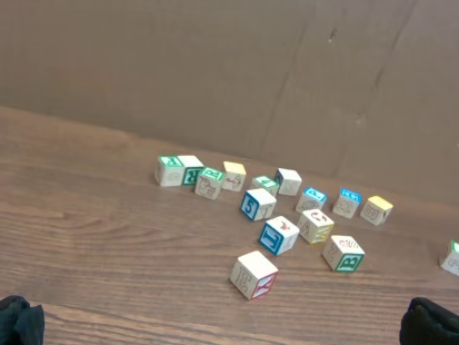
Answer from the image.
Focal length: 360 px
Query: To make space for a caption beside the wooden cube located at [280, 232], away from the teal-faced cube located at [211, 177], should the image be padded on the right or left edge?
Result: Right.
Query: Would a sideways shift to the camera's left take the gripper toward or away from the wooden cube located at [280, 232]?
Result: Away from.
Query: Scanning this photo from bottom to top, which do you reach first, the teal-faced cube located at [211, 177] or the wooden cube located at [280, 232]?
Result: The wooden cube.
